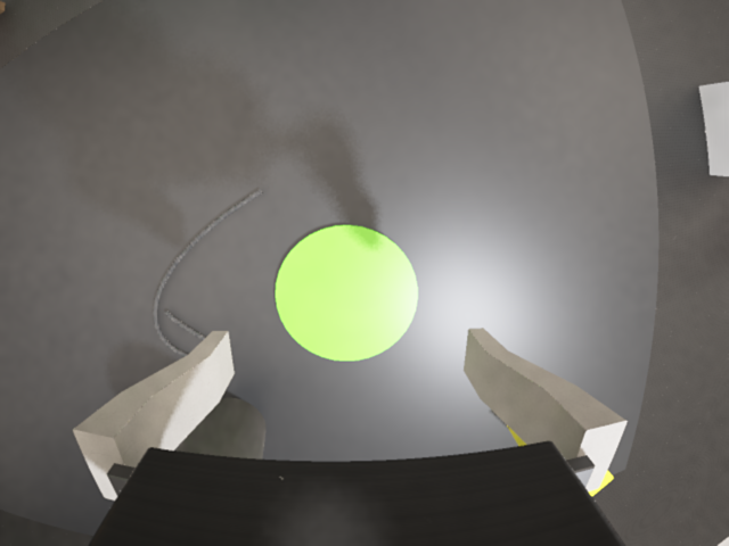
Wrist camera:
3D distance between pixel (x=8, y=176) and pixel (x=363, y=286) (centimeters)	34.0
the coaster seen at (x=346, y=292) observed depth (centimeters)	25.6
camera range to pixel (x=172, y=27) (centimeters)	20.6
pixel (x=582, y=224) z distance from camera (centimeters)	25.4
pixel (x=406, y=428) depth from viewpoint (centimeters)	29.2
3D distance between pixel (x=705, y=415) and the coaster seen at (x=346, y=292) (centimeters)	248.7
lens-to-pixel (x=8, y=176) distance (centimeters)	22.2
